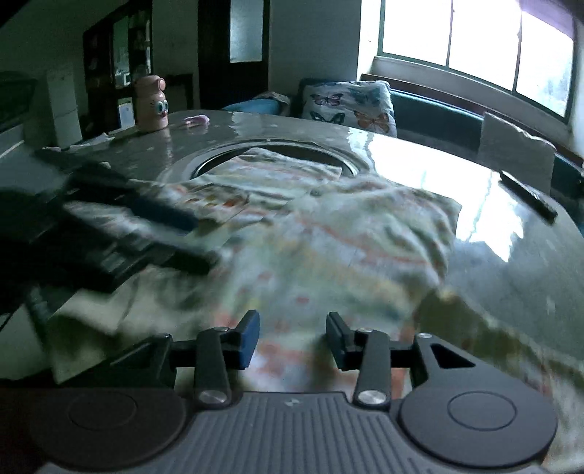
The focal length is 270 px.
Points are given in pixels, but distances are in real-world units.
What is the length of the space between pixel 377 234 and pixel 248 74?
2618 mm

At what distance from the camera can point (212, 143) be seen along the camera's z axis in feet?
1.484

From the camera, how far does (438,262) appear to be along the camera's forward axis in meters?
0.205

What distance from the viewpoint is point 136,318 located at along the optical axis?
152 millimetres

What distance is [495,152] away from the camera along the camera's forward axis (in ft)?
4.244

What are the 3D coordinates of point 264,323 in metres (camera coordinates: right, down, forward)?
(-0.017, 0.042, 0.156)

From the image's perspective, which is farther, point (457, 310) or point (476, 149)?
point (476, 149)

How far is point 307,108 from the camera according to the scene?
1.596 meters

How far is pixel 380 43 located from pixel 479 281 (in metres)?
2.773

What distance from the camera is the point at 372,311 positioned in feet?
0.543

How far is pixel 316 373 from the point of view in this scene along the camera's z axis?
13.4 centimetres

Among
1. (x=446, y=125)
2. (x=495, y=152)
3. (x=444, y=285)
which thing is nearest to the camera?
(x=444, y=285)

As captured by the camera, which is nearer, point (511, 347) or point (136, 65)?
point (511, 347)

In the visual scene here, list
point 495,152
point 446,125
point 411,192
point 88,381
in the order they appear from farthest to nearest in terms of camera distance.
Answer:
point 446,125, point 495,152, point 411,192, point 88,381

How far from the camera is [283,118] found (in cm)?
63.0

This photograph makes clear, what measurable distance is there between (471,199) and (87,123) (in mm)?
4887

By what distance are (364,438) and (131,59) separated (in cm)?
393.5

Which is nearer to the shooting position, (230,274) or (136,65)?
(230,274)

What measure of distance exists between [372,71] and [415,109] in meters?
0.897

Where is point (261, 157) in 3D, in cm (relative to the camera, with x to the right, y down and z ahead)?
(-4.6, -14.3, 39.1)

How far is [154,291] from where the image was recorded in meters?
0.166

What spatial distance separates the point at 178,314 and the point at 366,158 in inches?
14.83

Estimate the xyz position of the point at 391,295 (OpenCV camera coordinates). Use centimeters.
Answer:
(6.7, 2.9, 17.5)
